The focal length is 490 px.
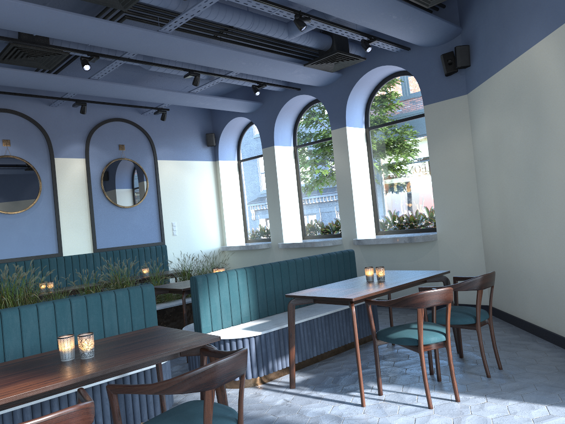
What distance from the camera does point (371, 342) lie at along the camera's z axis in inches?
202

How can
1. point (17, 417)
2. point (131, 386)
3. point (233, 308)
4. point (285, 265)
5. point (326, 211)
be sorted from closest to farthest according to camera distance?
point (131, 386), point (17, 417), point (233, 308), point (285, 265), point (326, 211)

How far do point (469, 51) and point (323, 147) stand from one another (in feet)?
10.1

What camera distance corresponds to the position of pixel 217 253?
9.56 m

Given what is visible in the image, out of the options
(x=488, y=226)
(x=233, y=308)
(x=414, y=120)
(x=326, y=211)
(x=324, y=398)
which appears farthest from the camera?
(x=326, y=211)

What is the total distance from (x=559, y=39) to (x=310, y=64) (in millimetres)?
3317

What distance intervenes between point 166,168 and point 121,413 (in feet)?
20.3

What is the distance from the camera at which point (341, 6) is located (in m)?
4.77

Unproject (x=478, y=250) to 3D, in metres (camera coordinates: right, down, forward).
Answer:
(2.40, 0.47, 5.98)

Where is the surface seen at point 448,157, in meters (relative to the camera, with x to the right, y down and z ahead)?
(2.10, -0.69, 6.20)

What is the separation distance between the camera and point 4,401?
1.92m

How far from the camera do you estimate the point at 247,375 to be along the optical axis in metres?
4.03

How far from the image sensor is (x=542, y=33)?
13.7ft

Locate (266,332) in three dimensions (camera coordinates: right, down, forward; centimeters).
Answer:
(-13, 101, 410)

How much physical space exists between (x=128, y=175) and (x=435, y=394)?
6446 millimetres

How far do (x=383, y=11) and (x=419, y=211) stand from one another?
3.05 meters

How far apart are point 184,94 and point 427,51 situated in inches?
142

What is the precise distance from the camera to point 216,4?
5.18 meters

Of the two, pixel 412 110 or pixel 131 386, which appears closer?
pixel 131 386

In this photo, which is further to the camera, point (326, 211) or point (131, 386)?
point (326, 211)

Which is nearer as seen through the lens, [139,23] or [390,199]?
[139,23]

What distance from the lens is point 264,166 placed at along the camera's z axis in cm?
869

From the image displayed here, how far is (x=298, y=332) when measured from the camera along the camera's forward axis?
439cm
